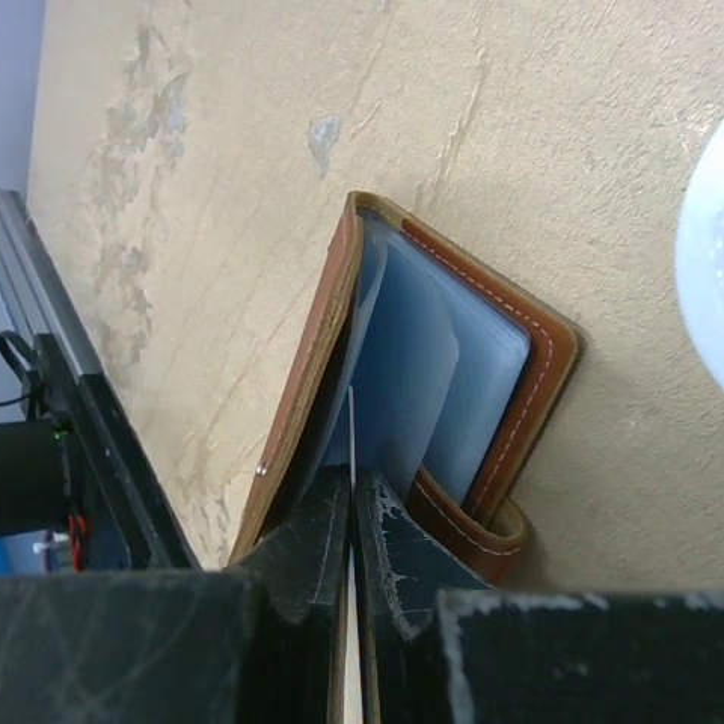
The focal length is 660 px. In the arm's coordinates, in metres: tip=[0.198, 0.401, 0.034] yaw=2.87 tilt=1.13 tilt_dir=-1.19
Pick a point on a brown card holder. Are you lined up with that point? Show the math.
Brown card holder: at (477, 524)
Where the gripper would land if it went straight down: (433, 475)
Error right in the picture ≈ 0.021 m
Error up in the picture ≈ -0.007 m
Picture right, in the arm's axes = (cos(yaw), sin(yaw)) = (cos(2.87), sin(2.87)) = (-0.963, 0.268)
Picture up, in the arm's axes = (-sin(yaw), cos(yaw)) = (-0.268, -0.963)
Move = error right · picture right + error up · picture up = 0.021 · (-0.963, 0.268) + (-0.007) · (-0.268, -0.963) = (-0.018, 0.012) m
Goal = tip + move = (0.198, 0.401) + (-0.018, 0.012) = (0.180, 0.413) m
Length of the move = √((-0.018)² + 0.012²) = 0.022 m
Lined up (within 0.02 m)? 0.022 ≥ 0.02, so no
